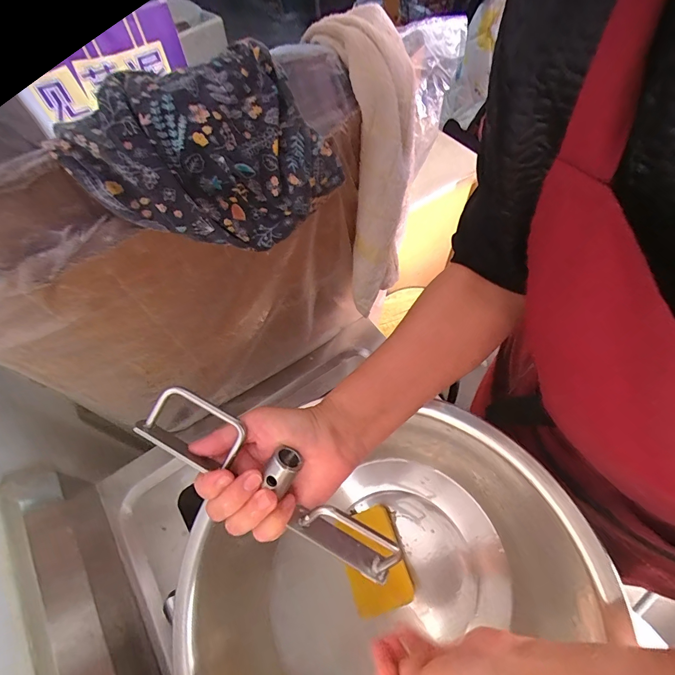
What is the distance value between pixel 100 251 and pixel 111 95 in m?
0.100

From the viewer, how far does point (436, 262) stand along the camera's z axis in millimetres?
1157

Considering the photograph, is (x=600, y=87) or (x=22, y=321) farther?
(x=22, y=321)

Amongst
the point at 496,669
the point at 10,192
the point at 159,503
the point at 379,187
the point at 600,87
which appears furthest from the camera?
the point at 159,503

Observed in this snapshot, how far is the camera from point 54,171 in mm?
228

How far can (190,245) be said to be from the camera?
282mm

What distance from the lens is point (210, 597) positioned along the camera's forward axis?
0.393m

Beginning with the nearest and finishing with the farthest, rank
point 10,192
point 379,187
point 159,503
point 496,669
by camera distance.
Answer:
point 10,192
point 496,669
point 379,187
point 159,503

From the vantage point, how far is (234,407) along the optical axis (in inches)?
22.16

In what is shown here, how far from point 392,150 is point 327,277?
163 millimetres

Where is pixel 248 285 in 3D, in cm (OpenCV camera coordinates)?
(-8.9, -5.3, 36.8)

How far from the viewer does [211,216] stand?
0.858 feet

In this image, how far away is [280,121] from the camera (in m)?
0.275

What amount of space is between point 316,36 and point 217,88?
13.8 cm

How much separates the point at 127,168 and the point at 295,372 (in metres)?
0.399

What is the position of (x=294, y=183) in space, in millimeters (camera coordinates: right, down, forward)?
(-33, -120, 286)

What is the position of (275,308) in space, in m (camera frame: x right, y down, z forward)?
(-0.070, -0.032, 0.415)

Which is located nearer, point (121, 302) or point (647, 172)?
point (647, 172)

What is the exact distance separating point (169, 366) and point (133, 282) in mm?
135

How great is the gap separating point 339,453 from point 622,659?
0.217 m

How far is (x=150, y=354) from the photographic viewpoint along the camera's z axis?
1.192 ft

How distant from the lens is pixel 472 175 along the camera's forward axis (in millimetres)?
949

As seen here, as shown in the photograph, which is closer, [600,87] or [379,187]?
[600,87]
